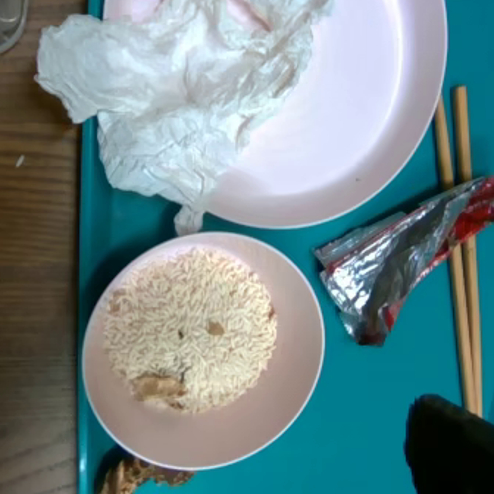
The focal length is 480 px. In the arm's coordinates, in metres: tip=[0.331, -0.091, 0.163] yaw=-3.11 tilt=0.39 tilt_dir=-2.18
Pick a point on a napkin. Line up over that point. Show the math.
Napkin: pixel (180, 81)
Going straight down, the gripper lands at: (104, 264)
Gap right in the picture: about 0.036 m
Gap up in the picture: about 0.092 m
Picture right, in the arm's axes = (cos(yaw), sin(yaw)) = (cos(-3.11), sin(-3.11)) = (-1.000, -0.032)
Picture up, in the arm's axes = (-sin(yaw), cos(yaw)) = (0.032, -1.000)
Move = gap right * picture right + gap up * picture up = 0.036 * (-1.000, -0.032) + 0.092 * (0.032, -1.000) = (-0.033, -0.093) m
New position = tip + move = (0.331, -0.091) + (-0.033, -0.093) = (0.298, -0.184) m
Length of the move = sqrt((-0.033)^2 + (-0.093)^2) = 0.099 m
Already lined up (within 0.02 m)? 0.099 >= 0.02, so no
